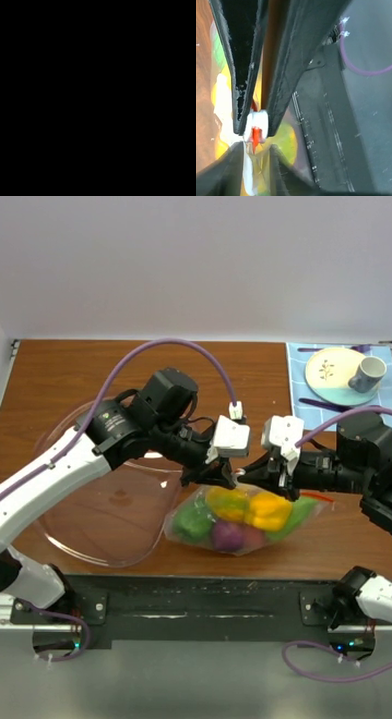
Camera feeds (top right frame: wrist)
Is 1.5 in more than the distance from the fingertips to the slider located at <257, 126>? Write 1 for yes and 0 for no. 0
